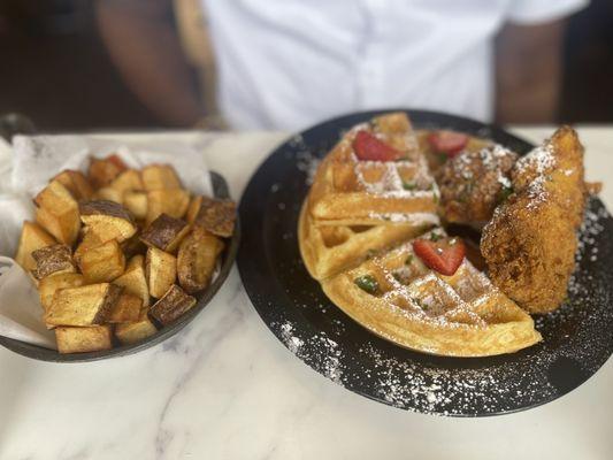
Looking at this photo, what's the depth of the strawberry slice @ <441, 254>? About 540 millimetres
What's the camera-distance offset of the sliced strawberry on waffle @ <373, 148> beyond the roasted potato cube @ <83, 305>? About 100 millimetres
From where this photo was taken, how far away is the fried chicken piece @ <538, 225>? About 516 millimetres
What's the distance to the waffle @ <433, 307> from the camera position? About 533 millimetres
Is the surface at <403, 17> nearer than 1000 millimetres to the camera or not? Yes
